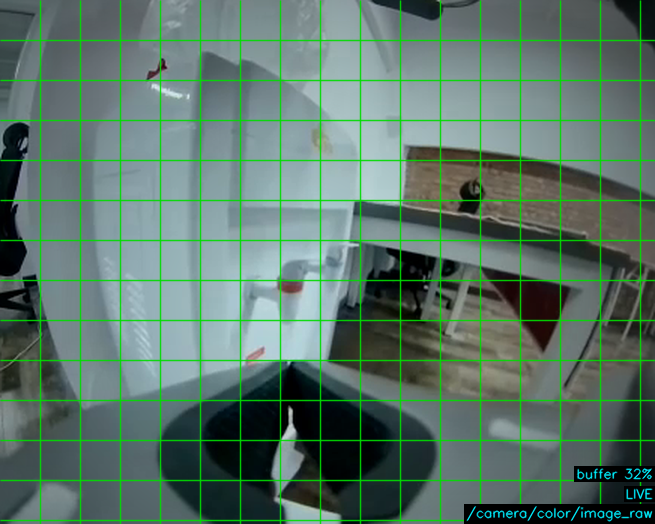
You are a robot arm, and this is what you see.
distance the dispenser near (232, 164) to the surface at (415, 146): 2.34m
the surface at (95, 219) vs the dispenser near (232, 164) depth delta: 0.08m
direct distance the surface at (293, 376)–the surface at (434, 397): 0.06m
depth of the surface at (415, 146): 2.01m
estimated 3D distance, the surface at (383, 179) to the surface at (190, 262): 2.10m
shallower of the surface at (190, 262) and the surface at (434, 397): the surface at (434, 397)
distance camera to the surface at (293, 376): 0.10m
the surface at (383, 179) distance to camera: 1.99m
